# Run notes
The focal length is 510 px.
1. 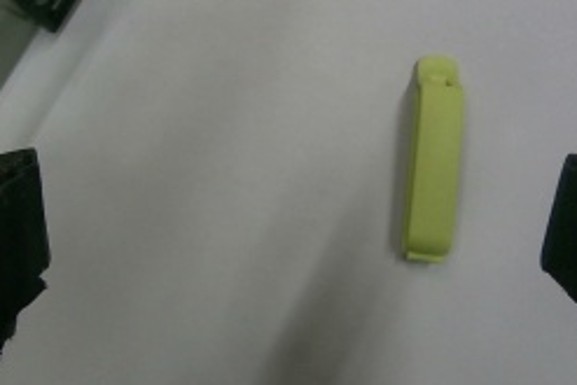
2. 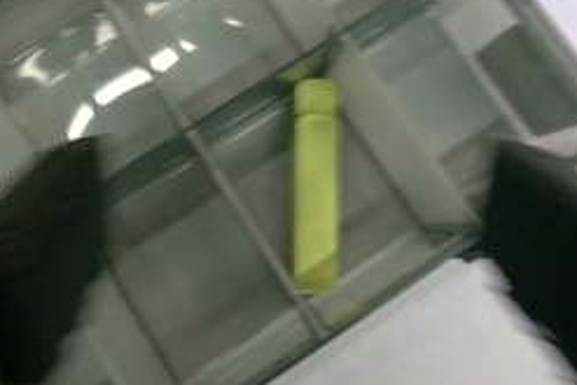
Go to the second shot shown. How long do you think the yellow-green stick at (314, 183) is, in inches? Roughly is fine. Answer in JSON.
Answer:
{"result_in": 3}
